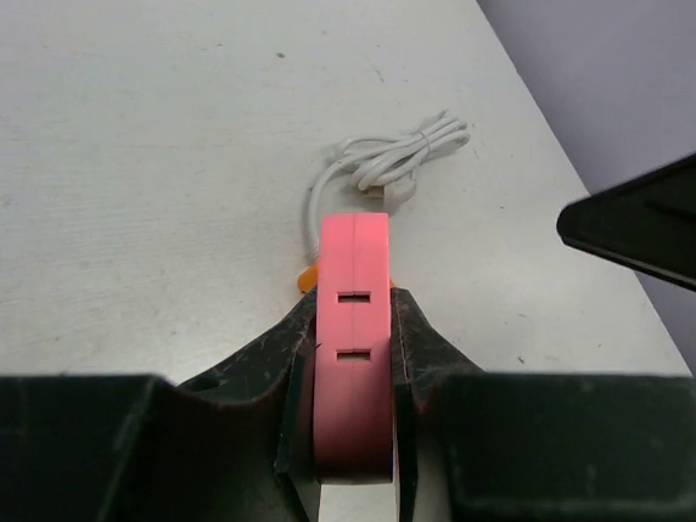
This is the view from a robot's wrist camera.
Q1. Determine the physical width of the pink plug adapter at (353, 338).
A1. 0.6 in

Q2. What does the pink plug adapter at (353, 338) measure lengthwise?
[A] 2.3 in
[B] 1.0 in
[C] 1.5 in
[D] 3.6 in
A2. A

